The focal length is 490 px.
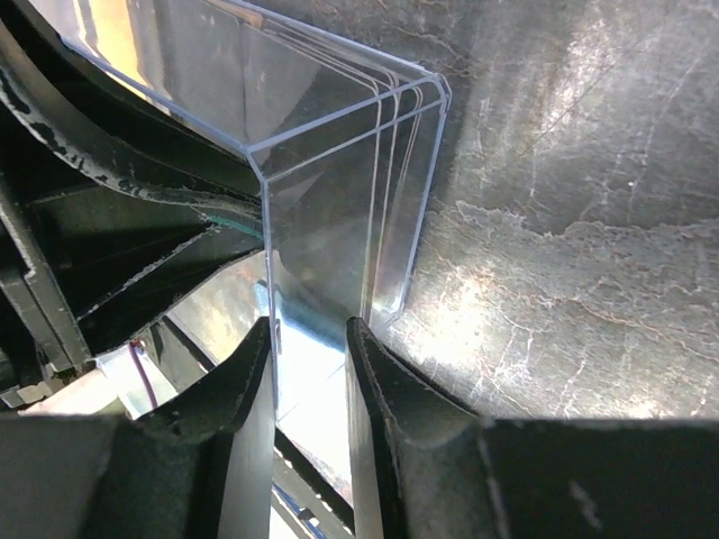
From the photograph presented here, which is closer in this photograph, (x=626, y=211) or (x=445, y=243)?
(x=626, y=211)

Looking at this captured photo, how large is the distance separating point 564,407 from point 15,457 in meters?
0.15

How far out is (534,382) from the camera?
0.503ft

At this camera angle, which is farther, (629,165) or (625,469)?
(629,165)

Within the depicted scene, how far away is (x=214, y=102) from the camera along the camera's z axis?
19.4 cm

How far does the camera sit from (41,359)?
123 mm

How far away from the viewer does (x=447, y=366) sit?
0.586 ft

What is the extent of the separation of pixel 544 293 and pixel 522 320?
13 mm

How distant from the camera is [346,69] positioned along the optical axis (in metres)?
0.14

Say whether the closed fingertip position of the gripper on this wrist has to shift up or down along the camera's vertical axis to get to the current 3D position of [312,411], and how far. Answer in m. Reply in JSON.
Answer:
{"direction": "down", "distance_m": 0.067}

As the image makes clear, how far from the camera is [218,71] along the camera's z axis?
0.18 metres

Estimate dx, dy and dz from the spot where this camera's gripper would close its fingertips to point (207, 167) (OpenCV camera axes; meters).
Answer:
(-0.034, -0.050, 0.002)

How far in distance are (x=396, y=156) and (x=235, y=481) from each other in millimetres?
105

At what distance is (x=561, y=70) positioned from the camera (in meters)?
0.11

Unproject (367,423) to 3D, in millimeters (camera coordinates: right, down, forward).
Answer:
(1, 28, 87)

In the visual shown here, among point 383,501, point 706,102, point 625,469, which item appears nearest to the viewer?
point 625,469

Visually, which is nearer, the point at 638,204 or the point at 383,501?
the point at 383,501

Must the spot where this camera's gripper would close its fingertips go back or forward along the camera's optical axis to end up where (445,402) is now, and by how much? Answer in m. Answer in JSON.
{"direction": "back", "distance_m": 0.063}

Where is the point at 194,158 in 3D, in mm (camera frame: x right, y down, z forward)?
(-52, -35, 148)

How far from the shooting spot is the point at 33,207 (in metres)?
0.10

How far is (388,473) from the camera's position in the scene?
0.07m

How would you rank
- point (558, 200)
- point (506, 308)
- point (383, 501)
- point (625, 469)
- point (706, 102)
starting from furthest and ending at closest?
point (506, 308) > point (558, 200) > point (706, 102) > point (383, 501) > point (625, 469)

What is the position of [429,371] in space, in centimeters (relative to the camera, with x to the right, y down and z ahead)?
(2.6, 3.9, 18.7)

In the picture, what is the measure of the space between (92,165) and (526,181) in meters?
0.10

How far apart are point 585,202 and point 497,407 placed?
0.08 meters

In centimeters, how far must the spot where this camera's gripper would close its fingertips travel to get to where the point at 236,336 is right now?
18.5
